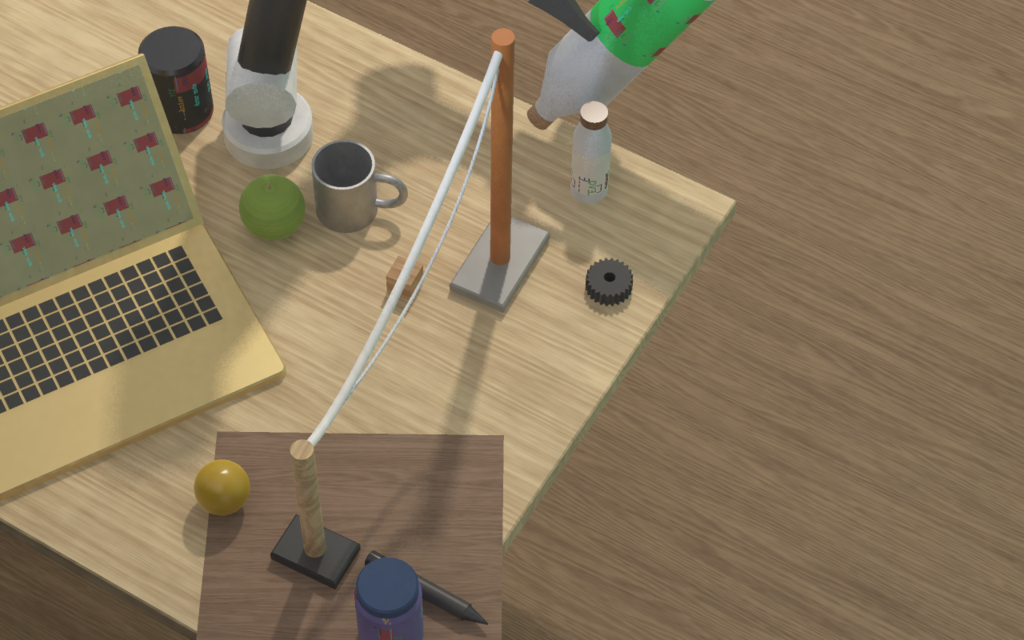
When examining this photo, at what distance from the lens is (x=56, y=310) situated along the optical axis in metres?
2.31

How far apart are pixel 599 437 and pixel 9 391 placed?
0.96 metres

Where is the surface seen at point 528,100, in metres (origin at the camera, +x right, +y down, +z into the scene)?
(0.025, -0.339, 3.295)

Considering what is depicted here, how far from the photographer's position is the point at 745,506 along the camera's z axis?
9.499 ft

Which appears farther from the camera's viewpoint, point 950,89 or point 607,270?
point 950,89

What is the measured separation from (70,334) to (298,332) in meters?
0.24

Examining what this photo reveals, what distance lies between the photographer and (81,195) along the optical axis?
231.1cm

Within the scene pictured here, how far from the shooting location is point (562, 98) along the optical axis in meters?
2.36

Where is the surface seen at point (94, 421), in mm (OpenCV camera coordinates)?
(-436, 106, 2231)

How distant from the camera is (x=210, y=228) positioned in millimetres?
2389

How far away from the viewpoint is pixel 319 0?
11.175ft

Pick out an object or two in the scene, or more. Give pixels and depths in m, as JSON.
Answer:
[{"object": "gear", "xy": [609, 282], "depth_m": 2.331}, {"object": "jar", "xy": [389, 602], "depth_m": 2.009}]

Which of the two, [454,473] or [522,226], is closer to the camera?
[454,473]

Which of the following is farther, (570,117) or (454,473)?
(570,117)

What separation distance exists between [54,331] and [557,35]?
1300mm

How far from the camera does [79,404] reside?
88.29 inches

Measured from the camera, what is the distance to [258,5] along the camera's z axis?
7.396 ft

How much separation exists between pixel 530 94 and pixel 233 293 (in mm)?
1079
